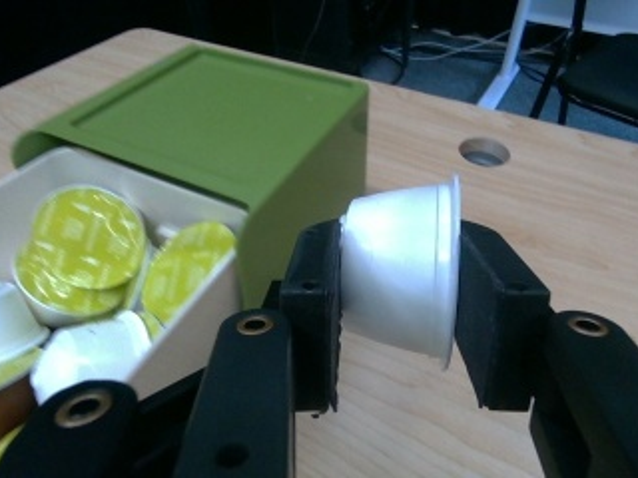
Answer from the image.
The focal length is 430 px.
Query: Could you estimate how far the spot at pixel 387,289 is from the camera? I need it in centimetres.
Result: 9.3
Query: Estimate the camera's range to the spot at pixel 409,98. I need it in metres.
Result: 0.494
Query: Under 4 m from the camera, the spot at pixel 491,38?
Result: Yes.
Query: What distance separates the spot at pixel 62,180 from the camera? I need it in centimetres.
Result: 24.4
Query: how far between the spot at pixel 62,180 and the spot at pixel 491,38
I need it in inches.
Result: 80.9
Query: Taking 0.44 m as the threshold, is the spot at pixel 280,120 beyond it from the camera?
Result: No.
